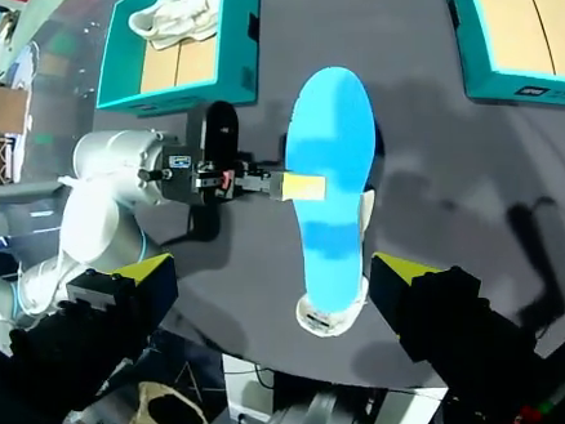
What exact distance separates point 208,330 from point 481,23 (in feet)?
2.713

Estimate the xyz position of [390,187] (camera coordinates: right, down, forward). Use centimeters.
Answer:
(18.4, -3.7, 44.2)

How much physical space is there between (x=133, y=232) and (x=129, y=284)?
1.013 ft

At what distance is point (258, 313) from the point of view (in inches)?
22.92

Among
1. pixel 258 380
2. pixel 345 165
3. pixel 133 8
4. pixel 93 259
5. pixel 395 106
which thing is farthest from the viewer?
pixel 258 380

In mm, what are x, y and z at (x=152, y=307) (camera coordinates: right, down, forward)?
(-45, 36, 86)

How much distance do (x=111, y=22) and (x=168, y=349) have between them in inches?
89.54

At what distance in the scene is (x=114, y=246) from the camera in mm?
300

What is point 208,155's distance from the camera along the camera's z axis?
0.262m

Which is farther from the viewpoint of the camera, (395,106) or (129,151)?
(395,106)

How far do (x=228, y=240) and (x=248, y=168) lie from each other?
1.048ft

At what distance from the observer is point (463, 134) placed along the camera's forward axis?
1.236 feet

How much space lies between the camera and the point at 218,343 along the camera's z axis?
64.6cm

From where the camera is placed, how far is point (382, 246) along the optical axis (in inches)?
18.27

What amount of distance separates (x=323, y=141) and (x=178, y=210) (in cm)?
47.2

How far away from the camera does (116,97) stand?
1.791 feet

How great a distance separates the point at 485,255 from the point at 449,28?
41.5 centimetres

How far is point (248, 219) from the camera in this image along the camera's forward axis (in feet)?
1.814

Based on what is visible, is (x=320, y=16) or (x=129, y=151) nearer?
(x=129, y=151)

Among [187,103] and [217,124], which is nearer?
[217,124]

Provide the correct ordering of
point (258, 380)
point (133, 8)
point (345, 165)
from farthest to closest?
point (258, 380), point (133, 8), point (345, 165)

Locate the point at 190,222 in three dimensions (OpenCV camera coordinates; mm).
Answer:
(-213, 28, 612)

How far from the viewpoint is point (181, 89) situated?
0.402m
